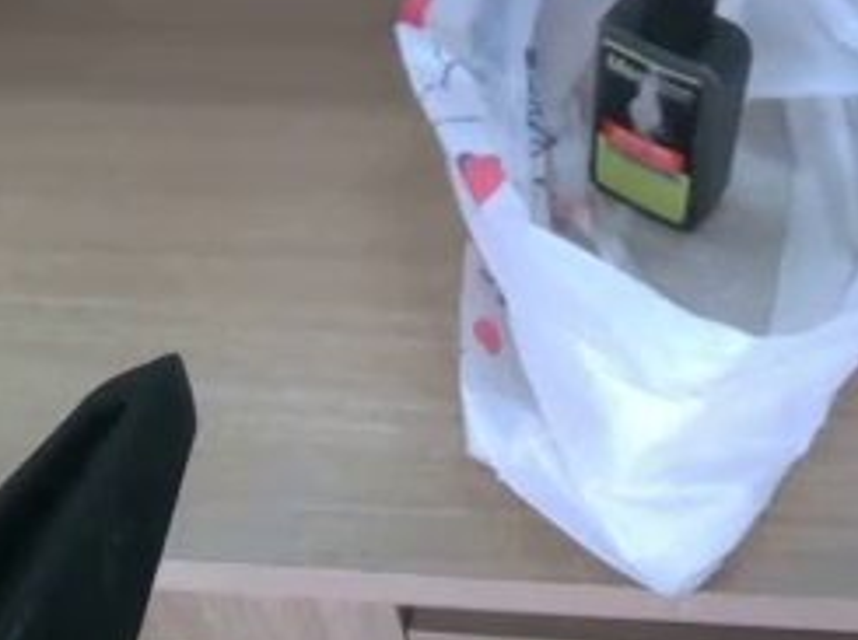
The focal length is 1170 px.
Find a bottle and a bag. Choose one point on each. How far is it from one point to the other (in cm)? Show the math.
Bottle: pixel (674, 50), depth ≈ 47.9 cm
Bag: pixel (663, 347), depth ≈ 37.7 cm
Gap in the image plane ≈ 13.2 cm
Depth gap = 47.9 - 37.7 = 10.2 cm
Straight-line distance = √(gap in the image plane² + depth gap²) = √(13.2² + 10.2²) = 16.7 cm
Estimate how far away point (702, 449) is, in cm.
39.7
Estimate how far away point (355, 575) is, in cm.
45.8
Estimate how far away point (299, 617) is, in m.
0.54
